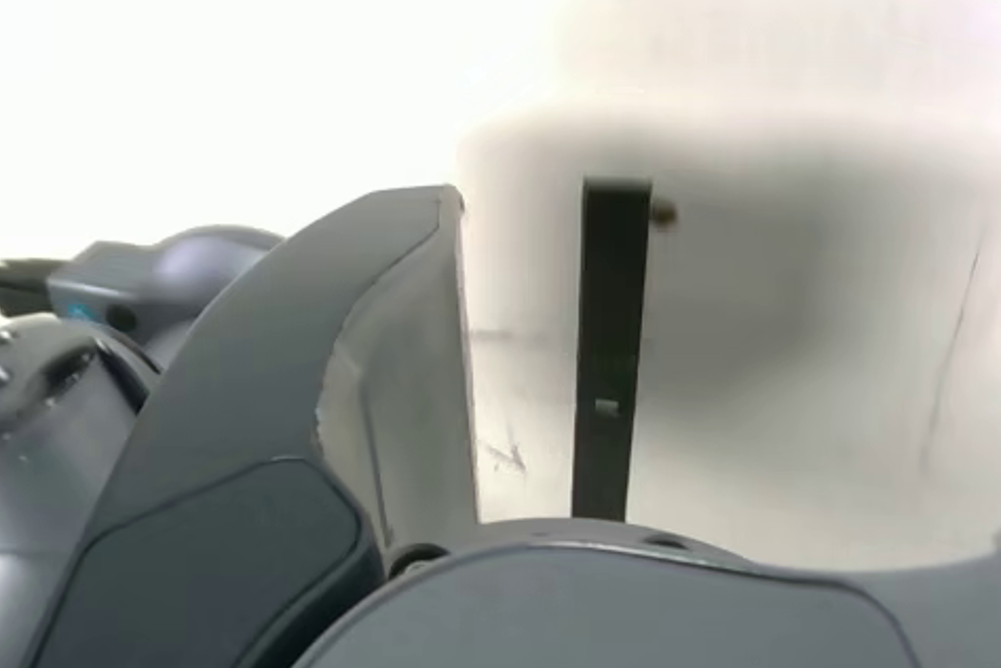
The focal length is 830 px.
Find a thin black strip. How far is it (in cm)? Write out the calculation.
Location: (613, 206)
Opposite edges: (580, 348), (639, 351)
Apparent span = √((639 - 580)² + (351 - 348)²) = 59 px
True span ≈ 1.9 cm
Distance from the camera = focal length · true span / apparent span = 830 · 1.9 / 59 = 26.7 cm
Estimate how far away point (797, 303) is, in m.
0.249
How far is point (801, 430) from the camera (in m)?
0.270
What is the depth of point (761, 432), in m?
0.273
